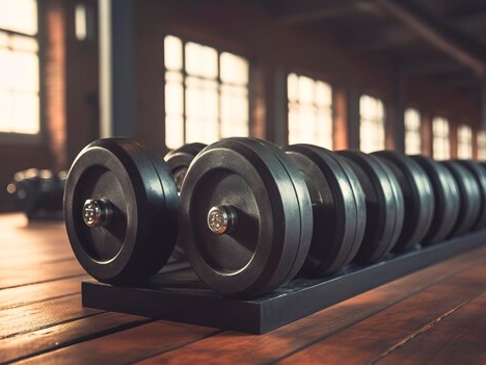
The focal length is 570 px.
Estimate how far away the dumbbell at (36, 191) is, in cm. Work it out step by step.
Edges: (6, 189), (64, 189)
True size ≈ 33.1 cm
Apparent size = 64 - 6 = 58 px
Depth = focal length × true size / apparent size = 570 × 33.1 / 58 = 325.3 cm
